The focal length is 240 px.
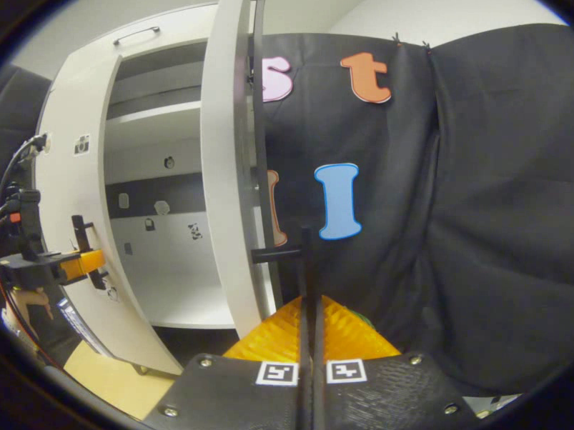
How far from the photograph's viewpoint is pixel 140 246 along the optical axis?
0.423 meters

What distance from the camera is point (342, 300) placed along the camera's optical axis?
904 millimetres

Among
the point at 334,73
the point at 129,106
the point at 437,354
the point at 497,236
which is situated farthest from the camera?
the point at 437,354

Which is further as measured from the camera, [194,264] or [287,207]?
[287,207]

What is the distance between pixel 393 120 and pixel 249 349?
2.843 ft

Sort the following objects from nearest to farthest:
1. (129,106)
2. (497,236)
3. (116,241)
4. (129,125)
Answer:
1. (129,125)
2. (129,106)
3. (116,241)
4. (497,236)

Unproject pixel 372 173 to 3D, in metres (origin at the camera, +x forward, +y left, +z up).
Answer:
(0.758, -0.304, 0.168)

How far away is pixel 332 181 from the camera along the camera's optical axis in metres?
0.775

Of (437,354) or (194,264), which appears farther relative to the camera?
(437,354)

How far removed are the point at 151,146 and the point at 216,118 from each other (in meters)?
0.384

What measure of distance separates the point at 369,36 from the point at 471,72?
1.478ft

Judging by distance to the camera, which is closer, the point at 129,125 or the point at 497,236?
the point at 129,125

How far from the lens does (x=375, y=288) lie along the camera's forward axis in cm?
89.1

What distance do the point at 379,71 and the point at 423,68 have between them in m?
0.207

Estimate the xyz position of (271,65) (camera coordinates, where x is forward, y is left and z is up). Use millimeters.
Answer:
(671, 71, 619)

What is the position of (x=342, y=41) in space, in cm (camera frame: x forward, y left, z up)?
(63.3, -19.9, 78.0)

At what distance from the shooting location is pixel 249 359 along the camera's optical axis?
0.077 metres

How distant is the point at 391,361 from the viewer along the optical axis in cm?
6.2

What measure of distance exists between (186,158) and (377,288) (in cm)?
90.0

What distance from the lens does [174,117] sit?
24.2 cm

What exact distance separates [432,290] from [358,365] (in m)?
1.057

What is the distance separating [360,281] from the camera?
2.869ft

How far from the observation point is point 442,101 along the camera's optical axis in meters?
0.608
